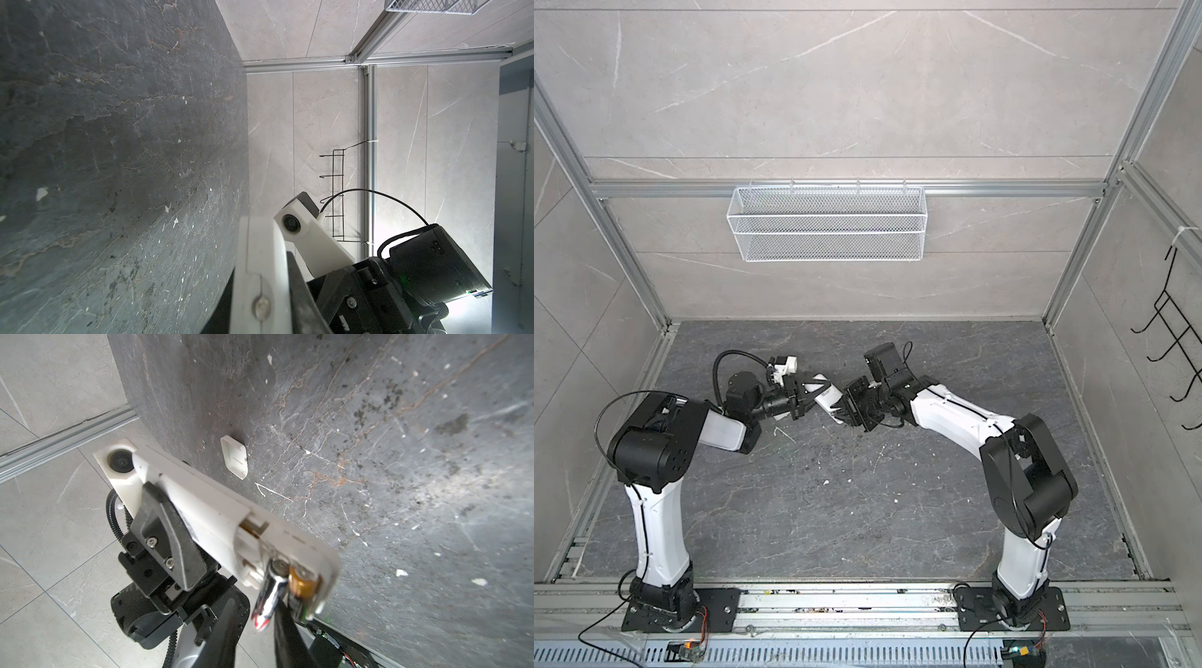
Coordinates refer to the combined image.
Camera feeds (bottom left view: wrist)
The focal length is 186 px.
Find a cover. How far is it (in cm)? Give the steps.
Position in the image: (234, 458)
Edges: (231, 437), (240, 478)
Size in the image = √((240 − 231)² + (478 − 437)²) = 42 px
Real size ≈ 6.1 cm
Distance from the camera = focal length × real size / size in the image = 186 × 6.1 / 42 = 27.0 cm
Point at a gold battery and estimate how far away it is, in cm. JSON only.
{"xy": [302, 585], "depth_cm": 6.2}
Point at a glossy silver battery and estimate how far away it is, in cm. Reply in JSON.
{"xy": [269, 594], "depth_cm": 7.6}
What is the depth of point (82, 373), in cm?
41.8
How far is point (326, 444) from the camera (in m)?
0.158
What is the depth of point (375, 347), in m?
0.102
